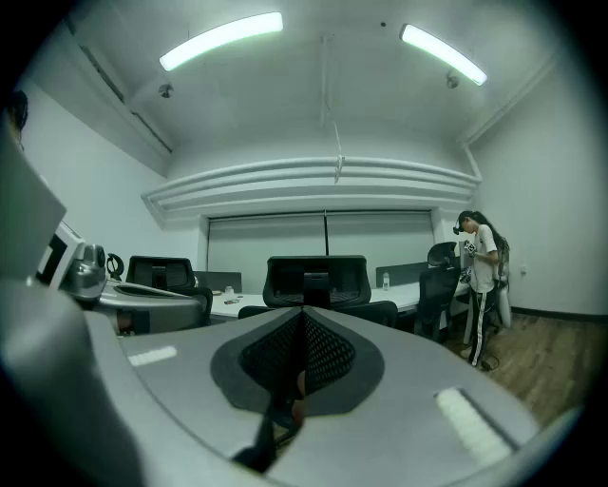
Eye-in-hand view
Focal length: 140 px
What's the length of the vector from pixel <274, 243> to the backrest at pixel <316, 282>? Tell me briefly. -> Somewhere around 1.62 m.
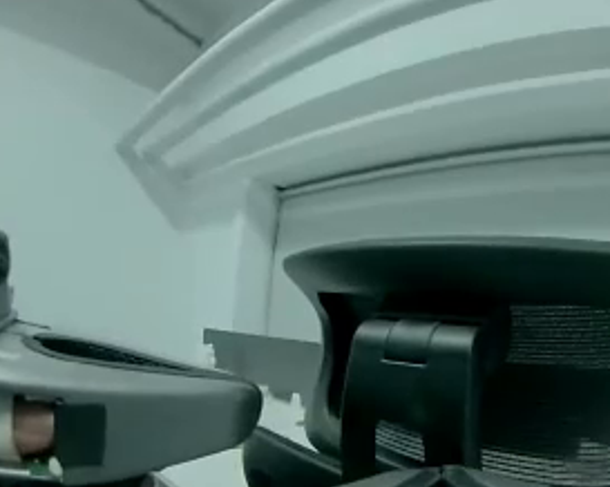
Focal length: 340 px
What's the length of the vector from pixel <204, 396> to pixel <566, 110>? Tell me briefly. -> Somewhere around 1.20 m.
